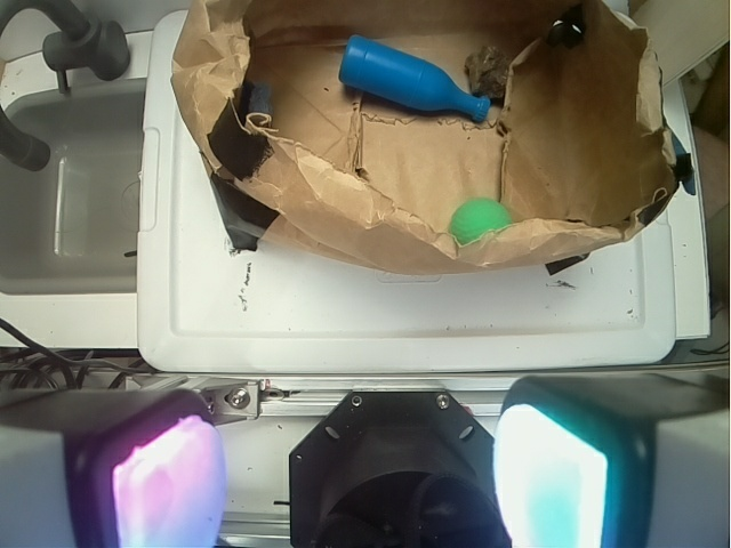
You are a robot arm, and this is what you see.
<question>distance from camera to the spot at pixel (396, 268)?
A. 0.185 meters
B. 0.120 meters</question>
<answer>A</answer>
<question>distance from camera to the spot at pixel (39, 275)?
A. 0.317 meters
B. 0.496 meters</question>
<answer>A</answer>
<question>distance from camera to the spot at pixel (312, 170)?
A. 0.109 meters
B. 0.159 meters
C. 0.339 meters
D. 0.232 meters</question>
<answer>B</answer>
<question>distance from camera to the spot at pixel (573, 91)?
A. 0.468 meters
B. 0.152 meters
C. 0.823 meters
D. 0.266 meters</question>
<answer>D</answer>
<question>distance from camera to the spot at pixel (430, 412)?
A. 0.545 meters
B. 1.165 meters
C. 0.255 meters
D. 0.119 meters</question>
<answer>C</answer>
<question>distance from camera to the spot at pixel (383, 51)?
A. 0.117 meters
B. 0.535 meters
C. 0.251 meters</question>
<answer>C</answer>
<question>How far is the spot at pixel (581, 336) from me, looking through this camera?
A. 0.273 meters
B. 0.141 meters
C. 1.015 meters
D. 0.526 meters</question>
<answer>A</answer>
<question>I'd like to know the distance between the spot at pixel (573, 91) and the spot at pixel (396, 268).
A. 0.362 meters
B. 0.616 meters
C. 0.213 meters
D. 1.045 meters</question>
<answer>C</answer>
